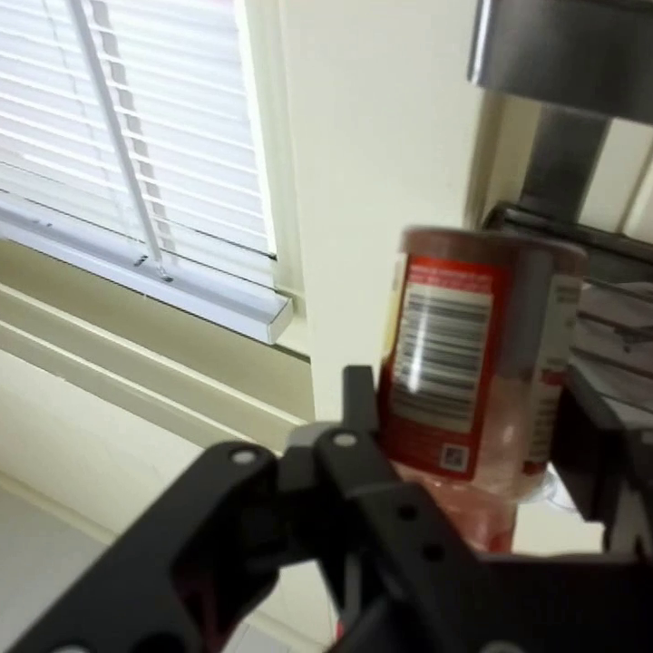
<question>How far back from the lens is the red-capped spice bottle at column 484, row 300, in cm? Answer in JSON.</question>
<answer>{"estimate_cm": 14.3}</answer>
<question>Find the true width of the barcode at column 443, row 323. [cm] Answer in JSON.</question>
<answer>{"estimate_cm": 2.0}</answer>
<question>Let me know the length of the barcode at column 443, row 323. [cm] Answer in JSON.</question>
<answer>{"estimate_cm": 3.1}</answer>
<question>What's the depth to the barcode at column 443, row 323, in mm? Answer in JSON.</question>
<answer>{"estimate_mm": 146}</answer>
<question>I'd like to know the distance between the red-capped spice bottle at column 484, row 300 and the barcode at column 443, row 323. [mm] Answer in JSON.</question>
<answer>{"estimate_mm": 10}</answer>
